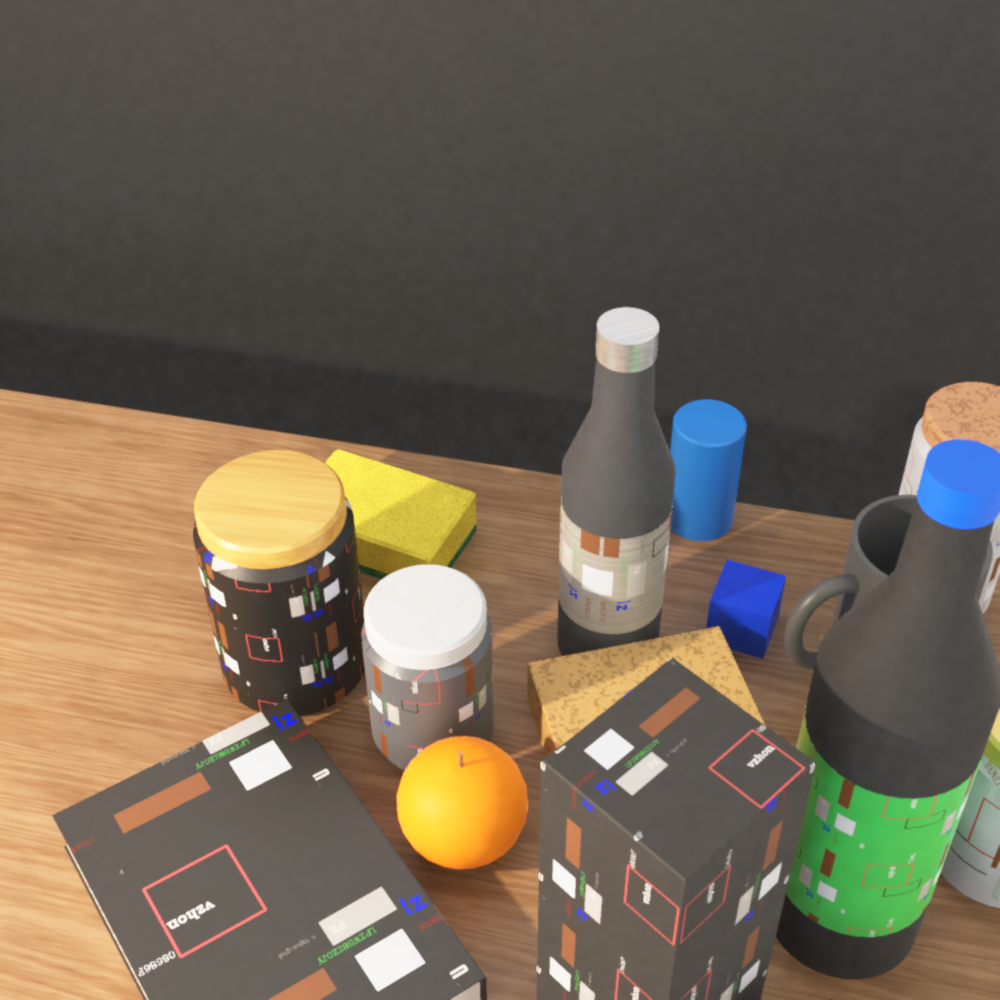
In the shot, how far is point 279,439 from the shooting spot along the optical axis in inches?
39.33

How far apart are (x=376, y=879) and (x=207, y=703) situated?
0.569 ft

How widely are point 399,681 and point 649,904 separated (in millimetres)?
229

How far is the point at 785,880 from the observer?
1.980 ft

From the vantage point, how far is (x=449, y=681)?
0.738m

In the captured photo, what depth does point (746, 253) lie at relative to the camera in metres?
1.197

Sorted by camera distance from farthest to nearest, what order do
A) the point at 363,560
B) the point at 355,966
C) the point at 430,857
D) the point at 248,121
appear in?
the point at 248,121
the point at 363,560
the point at 430,857
the point at 355,966

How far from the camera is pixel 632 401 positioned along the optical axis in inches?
28.32

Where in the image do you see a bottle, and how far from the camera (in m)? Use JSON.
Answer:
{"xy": [897, 731], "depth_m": 0.578}

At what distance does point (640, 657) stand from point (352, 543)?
174 millimetres

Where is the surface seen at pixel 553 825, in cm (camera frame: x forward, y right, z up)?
(57.2, 2.1, -12.8)

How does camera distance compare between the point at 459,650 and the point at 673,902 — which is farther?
the point at 459,650

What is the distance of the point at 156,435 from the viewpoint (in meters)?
1.003

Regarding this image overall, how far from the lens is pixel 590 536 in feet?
2.521

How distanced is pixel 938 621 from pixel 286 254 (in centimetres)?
87.3

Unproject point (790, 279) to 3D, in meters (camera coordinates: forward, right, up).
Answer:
(1.204, 0.240, 0.182)

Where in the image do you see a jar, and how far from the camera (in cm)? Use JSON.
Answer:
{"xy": [281, 580], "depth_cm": 74.3}

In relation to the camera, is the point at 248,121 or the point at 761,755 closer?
the point at 761,755

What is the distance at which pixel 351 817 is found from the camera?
0.741m
